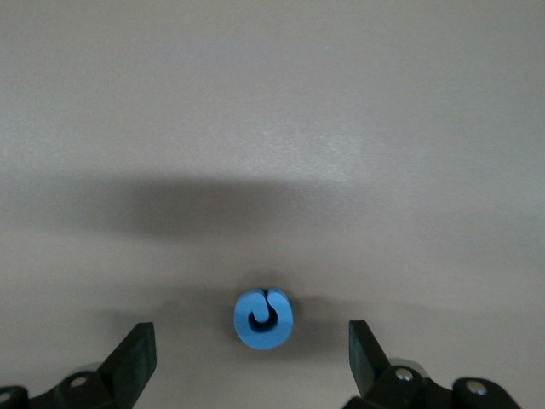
<question>Can you estimate how wide the round blue letter at (263, 319) actually is? A rough figure will do.</question>
<answer>Looks like 3 cm.</answer>
<question>Find the depth of the round blue letter at (263, 319). A rough figure will do.</question>
<answer>Depth: 18 cm.</answer>
